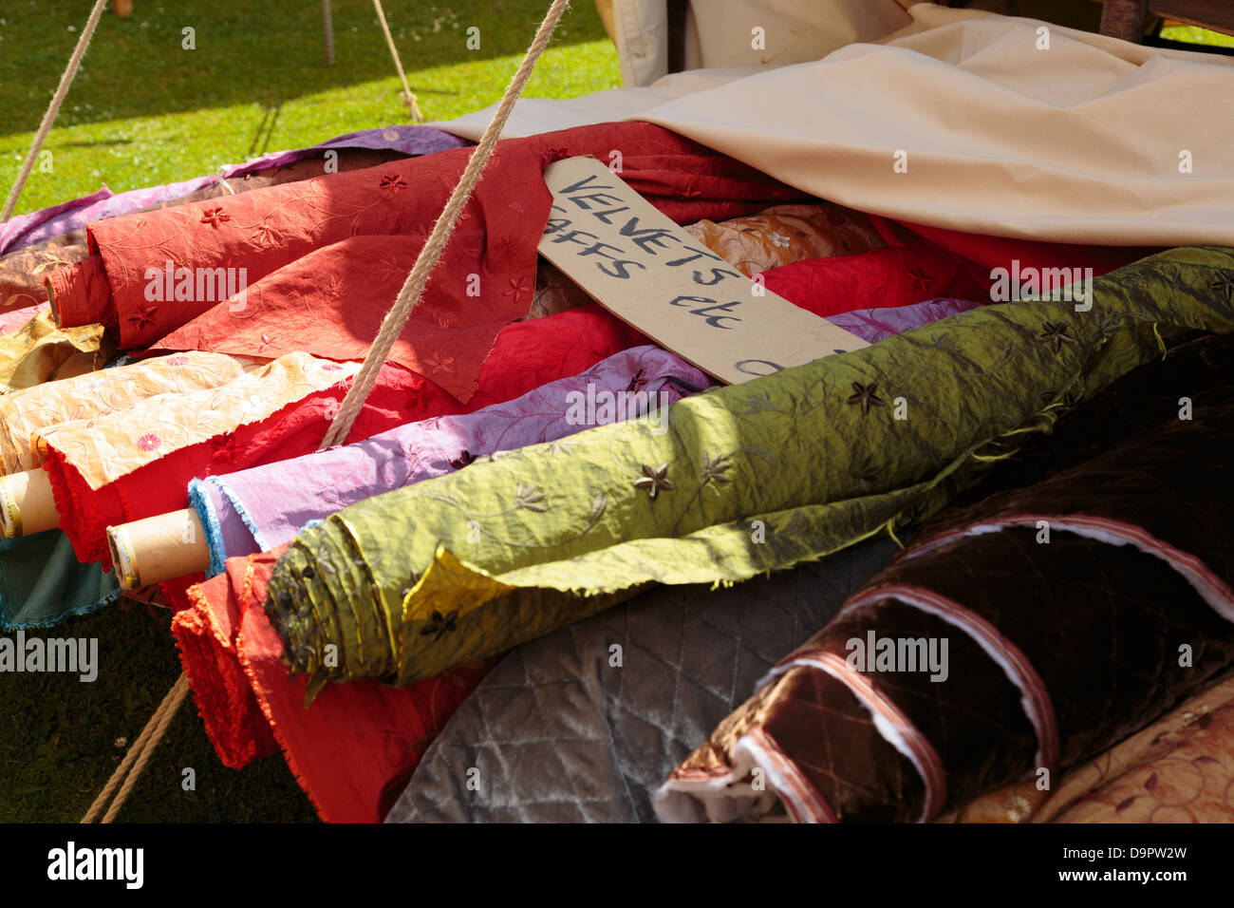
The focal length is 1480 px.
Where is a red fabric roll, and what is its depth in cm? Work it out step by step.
Position in the image: (379, 246)
Endpoints: (58, 308), (793, 190)
Span in pixels = √((793 - 58)² + (308 - 190)²) = 744 px
True span ≈ 81.5 cm
Distance from the camera = focal length · true span / span in pixels = 1480 · 81.5 / 744 = 162.1 cm
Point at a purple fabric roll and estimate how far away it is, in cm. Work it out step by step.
Position in the image: (430, 450)
Endpoints: (204, 524), (700, 372)
Span in pixels = √((700 - 204)² + (524 - 372)²) = 519 px
True span ≈ 46.3 cm
Distance from the camera = focal length · true span / span in pixels = 1480 · 46.3 / 519 = 132.0 cm
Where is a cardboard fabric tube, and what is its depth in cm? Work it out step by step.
Position in the image: (158, 549)
Endpoints: (111, 559), (205, 538)
Span in pixels = √((205 - 111)² + (559 - 538)²) = 96 px
True span ≈ 8.0 cm
Distance from the camera = focal length · true span / span in pixels = 1480 · 8.0 / 96 = 123.3 cm
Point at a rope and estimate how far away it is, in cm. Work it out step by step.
Position in the image: (139, 752)
Endpoints: (91, 822), (186, 678)
Span in pixels = √((186 - 91)² + (822 - 678)²) = 173 px
True span ≈ 15.6 cm
Distance from the camera = focal length · true span / span in pixels = 1480 · 15.6 / 173 = 133.5 cm
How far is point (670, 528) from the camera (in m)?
1.211
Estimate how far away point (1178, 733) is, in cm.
115.8
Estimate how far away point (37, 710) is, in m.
1.610
